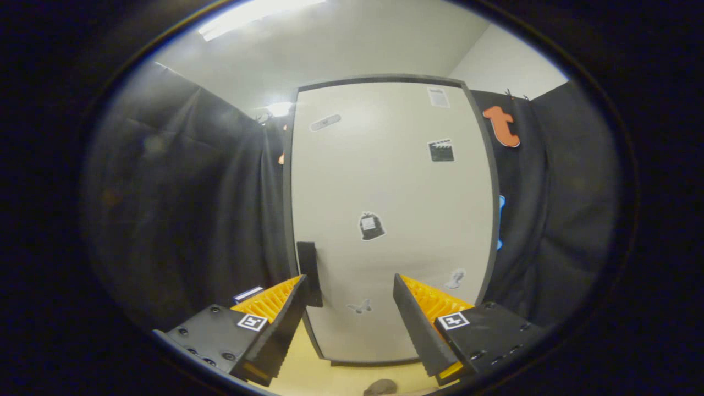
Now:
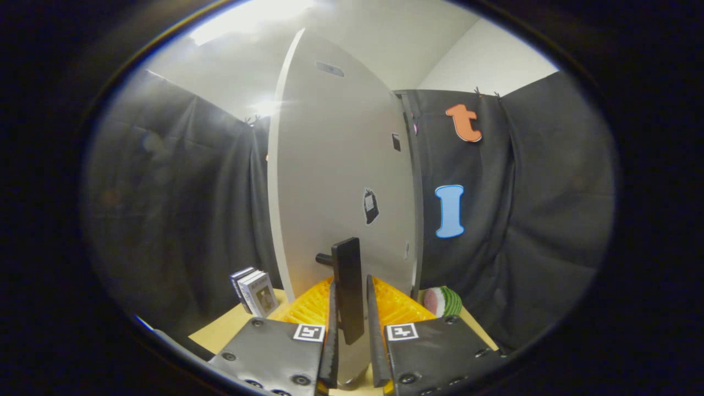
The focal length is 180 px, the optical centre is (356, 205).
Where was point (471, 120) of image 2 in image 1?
[508, 123]
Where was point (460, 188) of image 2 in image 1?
[500, 197]
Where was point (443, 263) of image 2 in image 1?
hidden
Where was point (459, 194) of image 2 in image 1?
[501, 205]
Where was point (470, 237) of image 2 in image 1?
[508, 251]
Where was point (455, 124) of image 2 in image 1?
[494, 127]
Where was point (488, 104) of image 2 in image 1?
[521, 107]
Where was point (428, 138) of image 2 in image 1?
hidden
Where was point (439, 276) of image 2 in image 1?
hidden
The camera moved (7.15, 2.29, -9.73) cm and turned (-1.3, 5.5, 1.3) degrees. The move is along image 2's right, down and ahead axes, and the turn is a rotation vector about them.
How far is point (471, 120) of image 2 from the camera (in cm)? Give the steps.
Match in image 1: (508, 123)
Lens distortion: too large to triangulate
Estimated depth ≈ 69.1 cm
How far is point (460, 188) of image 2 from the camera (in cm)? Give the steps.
Match in image 1: (500, 197)
Lens distortion: too large to triangulate
Estimated depth ≈ 76.1 cm
